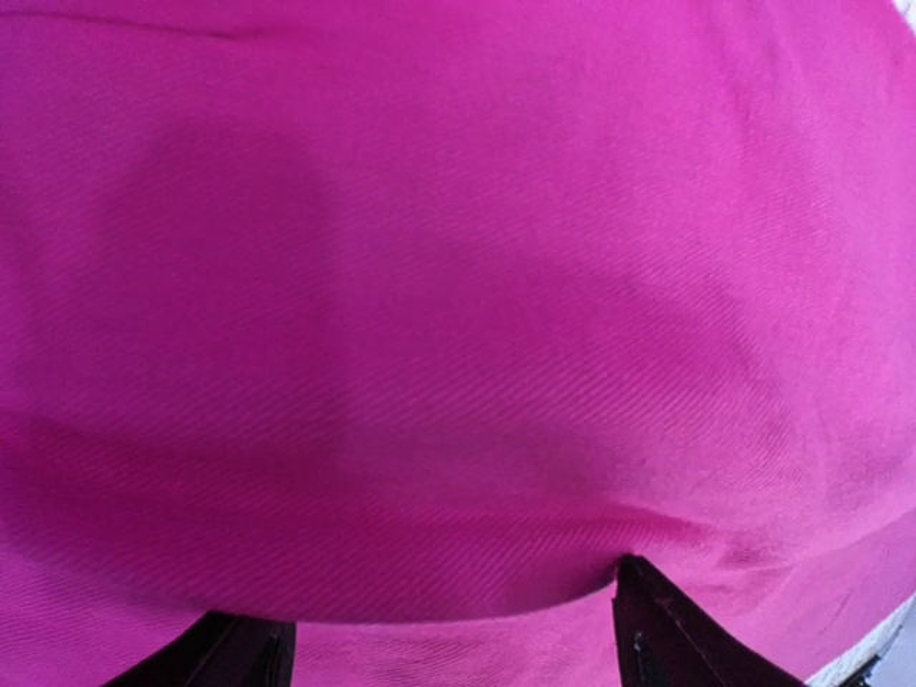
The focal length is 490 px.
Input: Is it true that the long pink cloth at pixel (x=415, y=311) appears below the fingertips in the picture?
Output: No
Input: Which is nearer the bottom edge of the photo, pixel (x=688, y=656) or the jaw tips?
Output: Pixel (x=688, y=656)
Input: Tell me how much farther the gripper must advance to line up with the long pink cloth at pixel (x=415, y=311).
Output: ~1.4cm
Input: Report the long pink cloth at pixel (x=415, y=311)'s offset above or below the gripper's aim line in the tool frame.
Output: Up: 5.5cm
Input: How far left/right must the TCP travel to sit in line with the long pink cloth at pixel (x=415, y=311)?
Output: Left: 0.7cm
